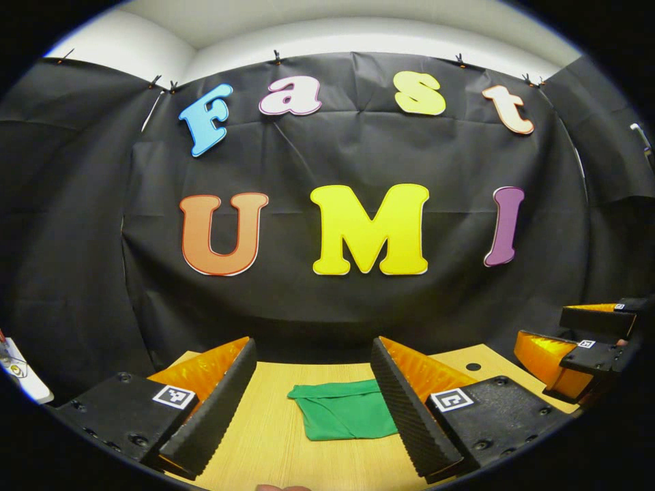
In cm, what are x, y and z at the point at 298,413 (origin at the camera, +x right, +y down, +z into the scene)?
(-6.4, 47.4, 38.6)

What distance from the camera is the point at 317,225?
60.2 centimetres

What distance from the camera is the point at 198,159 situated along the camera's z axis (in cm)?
57.9

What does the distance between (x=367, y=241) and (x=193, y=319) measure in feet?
2.032

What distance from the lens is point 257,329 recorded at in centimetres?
59.6

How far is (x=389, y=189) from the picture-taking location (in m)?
0.602

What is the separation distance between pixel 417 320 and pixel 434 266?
0.208 metres

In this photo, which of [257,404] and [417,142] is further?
[417,142]

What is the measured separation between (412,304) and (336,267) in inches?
11.01

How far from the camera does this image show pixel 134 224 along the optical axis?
55.1cm

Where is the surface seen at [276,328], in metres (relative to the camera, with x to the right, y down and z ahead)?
(-0.150, 0.283, 0.600)

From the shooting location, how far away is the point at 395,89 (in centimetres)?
59.4

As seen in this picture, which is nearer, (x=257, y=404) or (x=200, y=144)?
(x=257, y=404)

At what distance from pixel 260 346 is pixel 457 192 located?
85.8 centimetres

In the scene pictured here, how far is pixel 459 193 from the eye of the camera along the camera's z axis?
2.047ft

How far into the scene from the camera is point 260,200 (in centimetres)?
59.1

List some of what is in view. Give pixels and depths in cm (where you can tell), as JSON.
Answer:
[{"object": "wooden table", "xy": [282, 450]}, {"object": "green shirt", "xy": [344, 409], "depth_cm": 39.6}]
